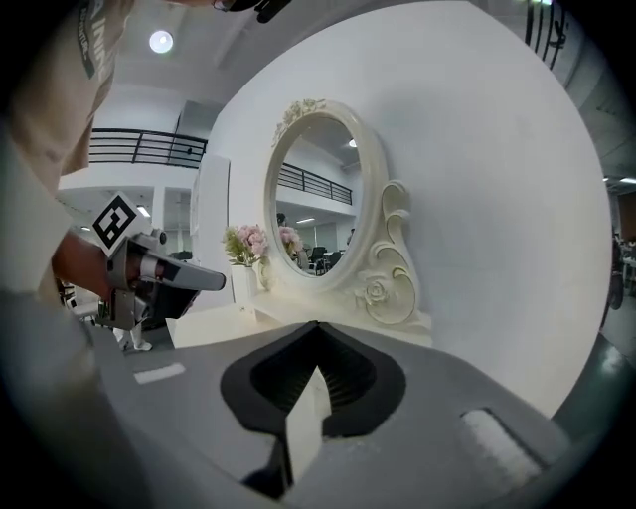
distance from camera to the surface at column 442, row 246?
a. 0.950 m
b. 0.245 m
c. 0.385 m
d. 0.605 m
b. 0.245 m
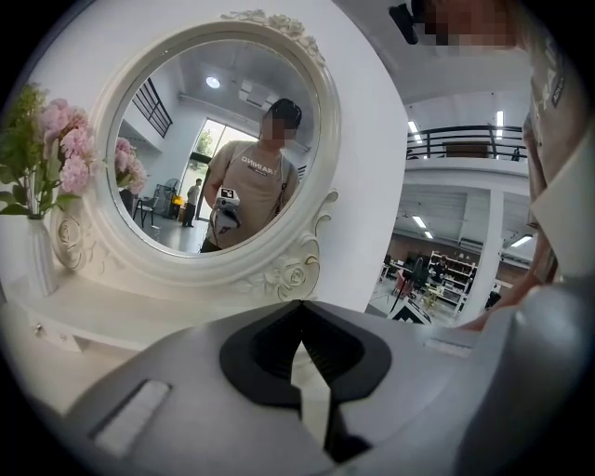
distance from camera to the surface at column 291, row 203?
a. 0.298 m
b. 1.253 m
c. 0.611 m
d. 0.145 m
a. 0.298 m
